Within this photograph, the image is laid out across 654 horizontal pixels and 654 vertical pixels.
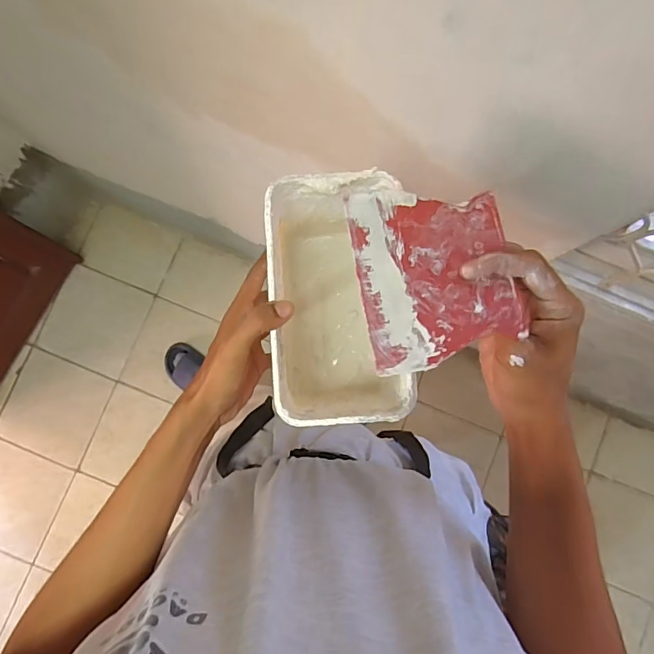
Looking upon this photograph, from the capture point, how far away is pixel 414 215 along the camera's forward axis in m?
0.33

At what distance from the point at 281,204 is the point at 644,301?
0.69 m

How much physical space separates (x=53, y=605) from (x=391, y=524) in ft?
0.83

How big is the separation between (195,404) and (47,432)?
53.16 inches

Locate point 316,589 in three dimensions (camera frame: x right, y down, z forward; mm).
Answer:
(-6, 152, 274)

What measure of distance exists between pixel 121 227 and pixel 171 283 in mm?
251

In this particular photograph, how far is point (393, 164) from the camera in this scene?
59.6 cm

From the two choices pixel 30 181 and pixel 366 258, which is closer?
pixel 366 258

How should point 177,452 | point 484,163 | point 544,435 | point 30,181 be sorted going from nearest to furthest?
1. point 544,435
2. point 177,452
3. point 484,163
4. point 30,181

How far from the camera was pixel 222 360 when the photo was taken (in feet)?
1.22

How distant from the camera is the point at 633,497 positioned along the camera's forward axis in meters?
1.47

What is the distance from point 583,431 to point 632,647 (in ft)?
2.15

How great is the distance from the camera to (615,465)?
4.819 ft

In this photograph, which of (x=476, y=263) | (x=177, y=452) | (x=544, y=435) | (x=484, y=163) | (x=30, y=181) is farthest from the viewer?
(x=30, y=181)

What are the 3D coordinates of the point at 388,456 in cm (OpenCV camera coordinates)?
(6.7, 14.0, 51.2)

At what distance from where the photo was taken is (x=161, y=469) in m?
0.38

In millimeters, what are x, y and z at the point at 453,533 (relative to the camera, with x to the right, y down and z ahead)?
(102, 167, 381)

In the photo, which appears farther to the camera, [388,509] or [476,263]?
[388,509]

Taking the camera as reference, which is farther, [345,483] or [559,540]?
[345,483]

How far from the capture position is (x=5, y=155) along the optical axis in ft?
4.20

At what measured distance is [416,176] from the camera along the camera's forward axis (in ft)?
1.95

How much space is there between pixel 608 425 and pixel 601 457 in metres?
0.10

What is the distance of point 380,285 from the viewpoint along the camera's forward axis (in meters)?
0.31
